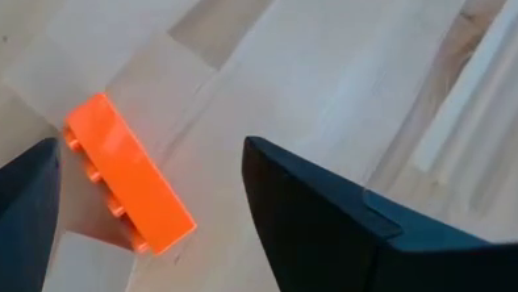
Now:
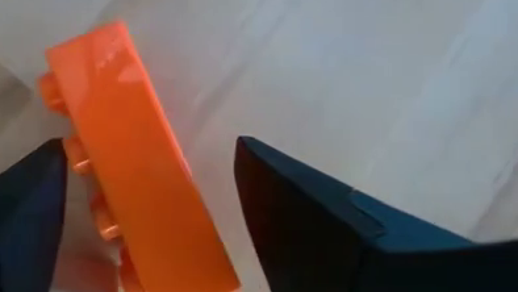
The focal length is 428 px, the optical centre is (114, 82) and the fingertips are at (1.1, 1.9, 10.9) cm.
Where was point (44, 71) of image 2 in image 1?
[65, 125]
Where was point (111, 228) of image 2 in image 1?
[119, 209]
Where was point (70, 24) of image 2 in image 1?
[86, 93]
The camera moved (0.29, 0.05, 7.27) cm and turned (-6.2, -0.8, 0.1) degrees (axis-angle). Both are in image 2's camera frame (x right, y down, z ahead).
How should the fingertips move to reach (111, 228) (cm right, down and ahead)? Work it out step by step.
Match in image 1: (119, 209)
Lens distortion: small
With the camera's turn undone = (119, 209) rotated by (6.2, 0.8, -0.1) degrees = (125, 160)
Shift in y = 160 - 228 = -68 px
Pixels from centre = 160 - 82 = 78 px
Depth = (focal length * move down - pixels from centre * move ahead) / shift = (428 * 0.05 - 78 * 7.27) / (-68) = (21.4 - 567.06) / (-68) = -545.66 / (-68) = 8.0 cm
Right of the camera = (x - centre x) * depth / focal length = (111 - 114) * 8.0 / 428 = -0.1 cm
Down from the camera = (y - centre y) * depth / focal length = (228 - 82) * 8.0 / 428 = 2.7 cm
Offset = (right, down, depth) - fingertips = (-0.1, 2.7, 8.0) - (1.1, 1.9, 10.9) = (-1.2, 0.8, -2.9) cm
Between the fingers? maybe
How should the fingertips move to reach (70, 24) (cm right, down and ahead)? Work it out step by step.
Match in image 1: (86, 93)
Lens distortion: small
With the camera's turn undone = (86, 93) rotated by (6.2, 0.8, -0.1) degrees = (92, 47)
Shift in y = 47 - 24 = 23 px
Pixels from centre = 47 - 82 = -35 px
Depth = (focal length * move down - pixels from centre * move ahead) / shift = (428 * 0.05 - (-35) * 7.27) / 23 = (21.4 - (-254.45)) / 23 = 275.85 / 23 = 12.0 cm
Right of the camera = (x - centre x) * depth / focal length = (70 - 114) * 12.0 / 428 = -1.2 cm
Down from the camera = (y - centre y) * depth / focal length = (24 - 82) * 12.0 / 428 = -1.6 cm
Offset = (right, down, depth) - fingertips = (-1.2, -1.6, 12.0) - (1.1, 1.9, 10.9) = (-2.3, -3.5, 1.1) cm
Between the fingers? no
